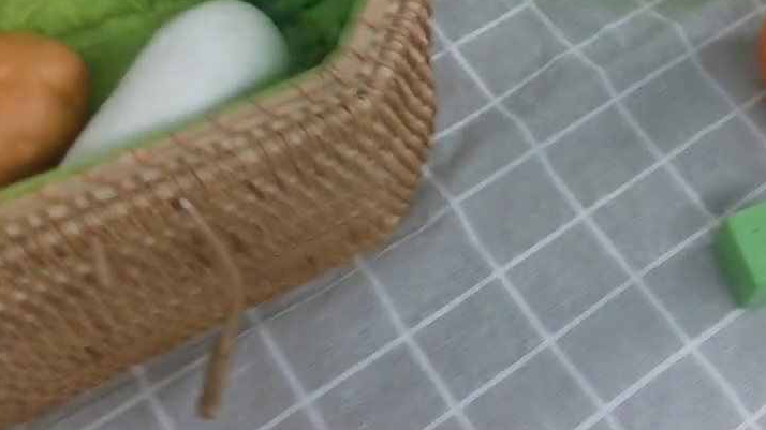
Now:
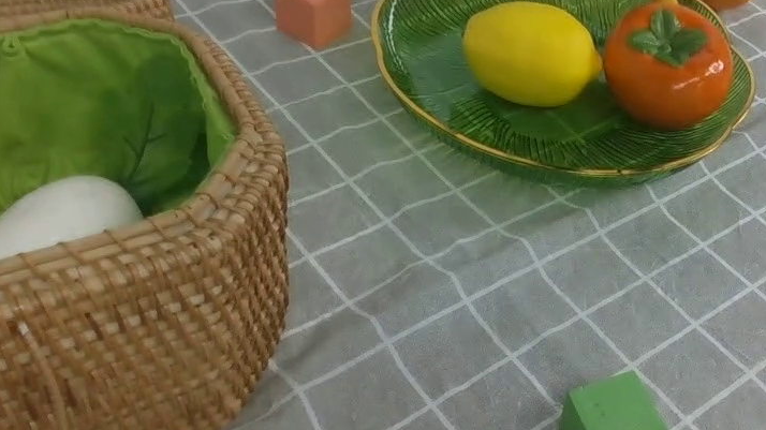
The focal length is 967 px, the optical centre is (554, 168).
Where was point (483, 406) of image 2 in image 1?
[636, 216]
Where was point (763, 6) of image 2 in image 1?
out of view
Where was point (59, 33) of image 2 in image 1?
out of view
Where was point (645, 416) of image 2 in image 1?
out of view
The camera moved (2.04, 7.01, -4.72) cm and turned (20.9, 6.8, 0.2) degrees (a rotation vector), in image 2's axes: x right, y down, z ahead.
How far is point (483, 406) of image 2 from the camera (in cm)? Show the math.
Same point in image 1: (636, 216)
Lens distortion: small
Without the rotation = (636, 216) rotated by (-20.9, -6.8, -0.2) degrees = (523, 593)
Parallax in y = 593 - 406 = 187 px
Pixels from centre = 593 - 168 = 425 px
Depth = (focal length · move down - pixels from centre · move ahead) / parallax = (967 · 7.01 - 425 · (-4.72)) / 187 = (6778.67 - (-2006)) / 187 = 8784.67 / 187 = 47.0 cm
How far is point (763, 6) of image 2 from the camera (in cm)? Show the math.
Same point in image 1: out of view, so can't triangulate
Depth ≈ 81.1 cm
